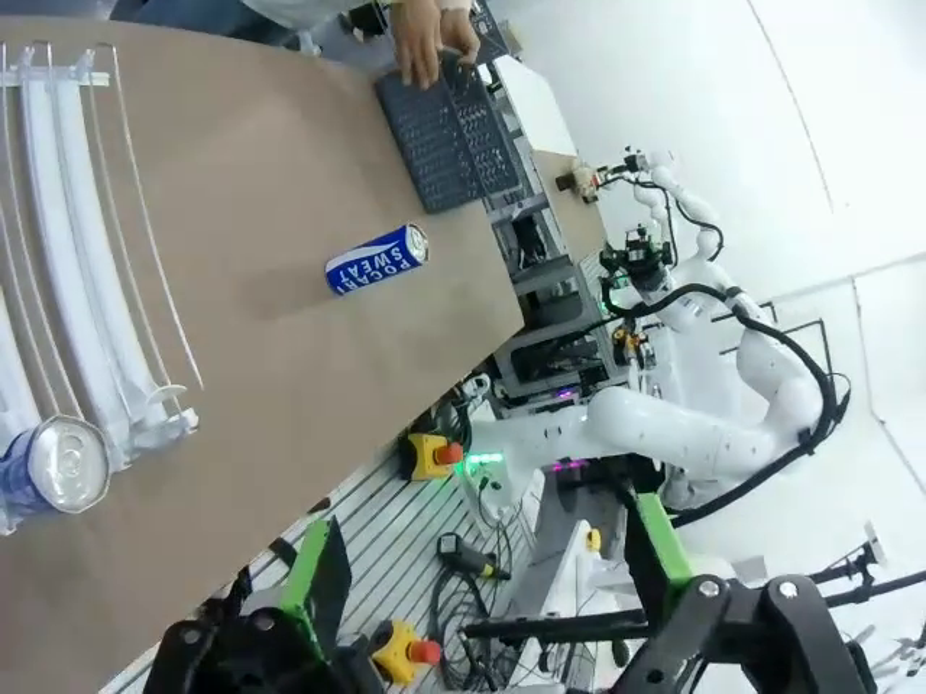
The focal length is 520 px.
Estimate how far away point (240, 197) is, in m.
0.541
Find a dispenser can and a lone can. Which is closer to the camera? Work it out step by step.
Dispenser can: pixel (60, 467), depth ≈ 21.0 cm
Lone can: pixel (376, 260), depth ≈ 61.5 cm
Compare the depths: 21.0 < 61.5
Answer: dispenser can
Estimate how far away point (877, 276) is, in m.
3.213
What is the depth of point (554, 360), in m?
3.040
